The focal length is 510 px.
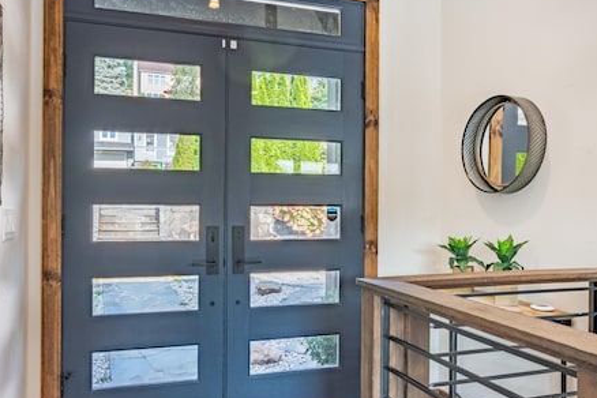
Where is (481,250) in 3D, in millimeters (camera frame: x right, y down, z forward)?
(1114, 312, 3136)

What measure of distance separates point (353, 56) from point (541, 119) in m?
1.19

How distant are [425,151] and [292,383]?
1722 mm

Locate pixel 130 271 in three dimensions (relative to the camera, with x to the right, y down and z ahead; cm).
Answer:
(-93, 40, 281)

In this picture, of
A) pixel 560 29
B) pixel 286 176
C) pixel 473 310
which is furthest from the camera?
pixel 286 176

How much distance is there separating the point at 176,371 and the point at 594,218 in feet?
7.54

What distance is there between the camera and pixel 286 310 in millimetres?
3103

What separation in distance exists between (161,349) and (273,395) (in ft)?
2.38

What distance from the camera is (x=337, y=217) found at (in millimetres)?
3241

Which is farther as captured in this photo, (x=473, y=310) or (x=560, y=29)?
(x=560, y=29)

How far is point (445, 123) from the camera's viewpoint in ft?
11.3

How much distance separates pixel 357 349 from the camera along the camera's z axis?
128 inches

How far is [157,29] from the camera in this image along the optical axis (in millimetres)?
2872

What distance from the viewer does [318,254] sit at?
3178 millimetres

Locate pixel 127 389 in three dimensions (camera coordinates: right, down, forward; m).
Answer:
(-0.94, 1.04, 2.79)

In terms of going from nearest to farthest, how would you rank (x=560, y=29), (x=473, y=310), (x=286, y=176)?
(x=473, y=310) → (x=560, y=29) → (x=286, y=176)

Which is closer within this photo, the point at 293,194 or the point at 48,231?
the point at 48,231

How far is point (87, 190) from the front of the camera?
2.75m

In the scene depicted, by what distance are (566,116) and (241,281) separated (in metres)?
1.94

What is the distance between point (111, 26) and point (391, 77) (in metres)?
1.74

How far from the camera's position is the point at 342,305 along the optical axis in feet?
10.6

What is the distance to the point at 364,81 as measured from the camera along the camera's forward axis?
10.8 ft

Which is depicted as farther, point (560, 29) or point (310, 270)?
point (310, 270)
